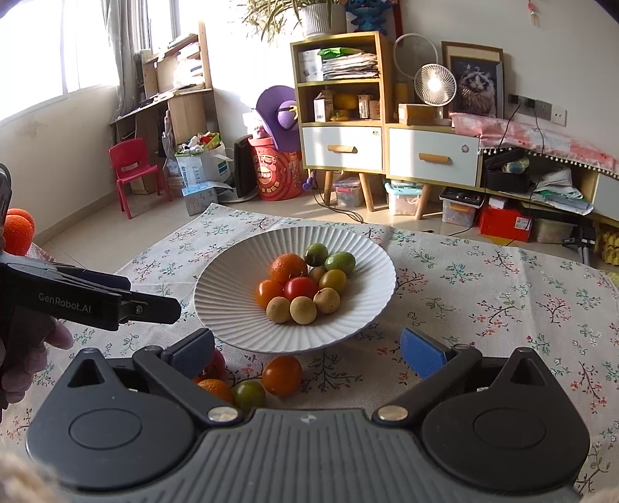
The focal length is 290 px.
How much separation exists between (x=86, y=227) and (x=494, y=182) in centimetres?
186.8

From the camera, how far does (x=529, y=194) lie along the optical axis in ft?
2.148

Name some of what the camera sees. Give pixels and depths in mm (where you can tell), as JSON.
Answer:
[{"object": "small orange", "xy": [215, 388]}, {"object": "orange tomato", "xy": [282, 375], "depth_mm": 168}]

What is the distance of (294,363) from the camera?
17.5 cm

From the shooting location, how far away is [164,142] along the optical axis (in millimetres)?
1202

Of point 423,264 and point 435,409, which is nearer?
point 435,409

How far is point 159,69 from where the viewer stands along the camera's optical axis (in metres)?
1.335

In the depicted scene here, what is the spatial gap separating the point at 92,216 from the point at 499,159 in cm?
202.9

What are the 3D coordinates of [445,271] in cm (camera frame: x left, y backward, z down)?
(-13.4, -25.9, 0.7)

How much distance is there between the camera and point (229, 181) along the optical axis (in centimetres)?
123.8

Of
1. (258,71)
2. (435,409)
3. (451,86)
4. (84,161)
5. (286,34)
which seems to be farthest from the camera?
(84,161)

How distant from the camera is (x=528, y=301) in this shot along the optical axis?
0.664 ft

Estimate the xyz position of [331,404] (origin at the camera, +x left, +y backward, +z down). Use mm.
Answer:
(-15, -162, 87)

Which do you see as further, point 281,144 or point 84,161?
point 84,161

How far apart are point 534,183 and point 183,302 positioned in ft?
3.104

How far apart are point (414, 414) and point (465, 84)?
104.8cm

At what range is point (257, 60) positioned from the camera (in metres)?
1.020

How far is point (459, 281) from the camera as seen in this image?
243mm
